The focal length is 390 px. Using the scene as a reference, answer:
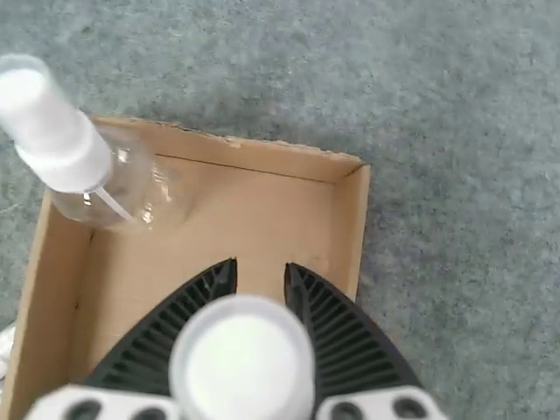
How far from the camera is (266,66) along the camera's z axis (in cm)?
29.4

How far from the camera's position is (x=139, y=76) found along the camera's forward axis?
281mm

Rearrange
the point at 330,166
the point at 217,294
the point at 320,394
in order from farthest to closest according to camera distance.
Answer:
the point at 330,166
the point at 217,294
the point at 320,394

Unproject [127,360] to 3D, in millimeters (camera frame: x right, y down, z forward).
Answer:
(-36, 33, 89)

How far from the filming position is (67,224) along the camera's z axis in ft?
0.775

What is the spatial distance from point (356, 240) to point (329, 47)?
16.5cm

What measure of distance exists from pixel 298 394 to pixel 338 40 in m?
0.286

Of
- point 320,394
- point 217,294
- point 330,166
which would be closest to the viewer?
point 320,394

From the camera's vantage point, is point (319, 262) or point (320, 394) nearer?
point (320, 394)

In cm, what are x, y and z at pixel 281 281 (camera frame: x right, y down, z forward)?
(-0.4, 4.5, 25.5)

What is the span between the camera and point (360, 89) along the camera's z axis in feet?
0.986

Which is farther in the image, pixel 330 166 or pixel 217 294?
pixel 330 166

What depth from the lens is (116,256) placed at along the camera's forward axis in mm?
252

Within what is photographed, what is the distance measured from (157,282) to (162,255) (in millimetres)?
17

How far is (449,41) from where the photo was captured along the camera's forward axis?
318 mm

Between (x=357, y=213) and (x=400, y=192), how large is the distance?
0.066m

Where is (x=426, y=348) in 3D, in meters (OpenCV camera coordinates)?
(0.090, 0.089, 0.256)

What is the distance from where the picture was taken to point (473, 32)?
322 mm

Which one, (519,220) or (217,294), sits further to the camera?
(519,220)

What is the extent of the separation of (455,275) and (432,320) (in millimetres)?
34

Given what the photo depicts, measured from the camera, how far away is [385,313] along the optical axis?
25.8 centimetres

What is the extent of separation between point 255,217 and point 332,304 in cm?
15.5

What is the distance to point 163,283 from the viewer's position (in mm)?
251
